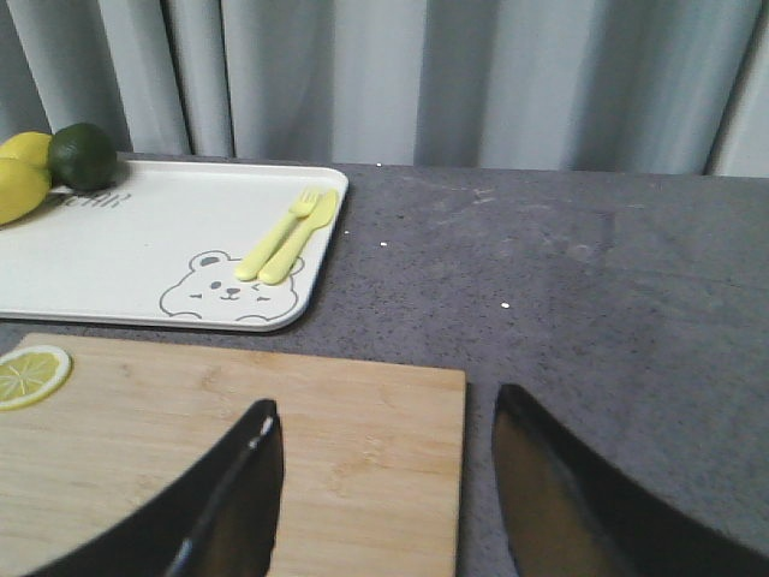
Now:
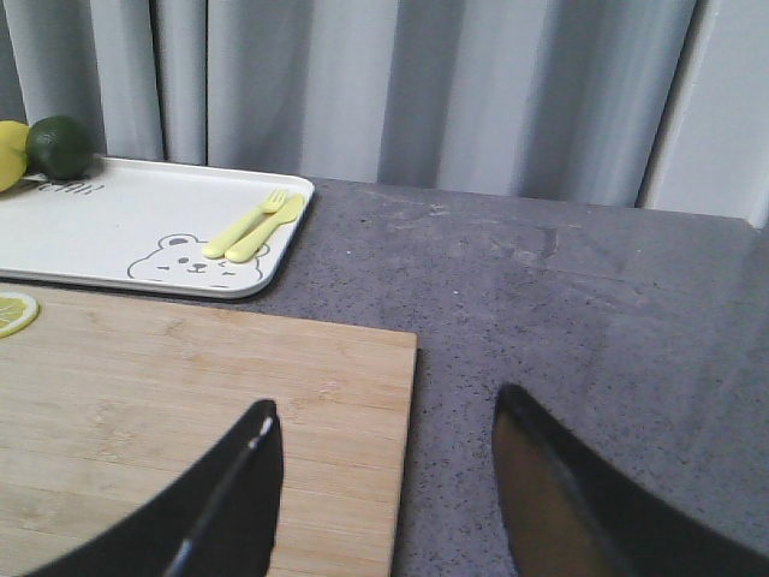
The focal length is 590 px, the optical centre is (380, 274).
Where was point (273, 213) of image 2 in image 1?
[306, 217]
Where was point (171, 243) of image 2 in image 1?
[202, 263]
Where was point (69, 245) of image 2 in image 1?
[100, 275]
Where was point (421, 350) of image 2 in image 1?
[470, 385]
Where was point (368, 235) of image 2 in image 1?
[407, 235]
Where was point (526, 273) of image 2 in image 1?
[583, 274]
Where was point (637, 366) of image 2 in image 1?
[712, 392]
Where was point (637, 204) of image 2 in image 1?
[707, 169]
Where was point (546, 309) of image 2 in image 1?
[606, 321]
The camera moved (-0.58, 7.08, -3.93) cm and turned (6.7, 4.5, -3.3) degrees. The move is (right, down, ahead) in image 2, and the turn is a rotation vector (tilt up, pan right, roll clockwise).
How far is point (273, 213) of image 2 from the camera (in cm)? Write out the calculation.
In image 1: (306, 217)
Lens distortion: small
Without the rotation = (306, 217) rotated by (-6.7, -4.5, 3.3) degrees = (260, 280)
Shift in y = 280 - 213 = 67 px
Pixels from centre = 280 - 274 = 6 px
Depth = (focal length * move down - pixels from centre * move ahead) / shift = (590 * 7.08 - 6 * (-3.93)) / 67 = (4177.2 - (-23.58)) / 67 = 4200.78 / 67 = 62.7 cm
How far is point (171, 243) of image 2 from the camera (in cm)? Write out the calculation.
In image 1: (202, 263)
Lens distortion: small
Without the rotation = (202, 263) rotated by (-6.7, -4.5, 3.3) degrees = (148, 321)
Shift in y = 321 - 243 = 78 px
Pixels from centre = 321 - 274 = 47 px
Depth = (focal length * move down - pixels from centre * move ahead) / shift = (590 * 7.08 - 47 * (-3.93)) / 78 = (4177.2 - (-184.71)) / 78 = 4361.91 / 78 = 55.9 cm
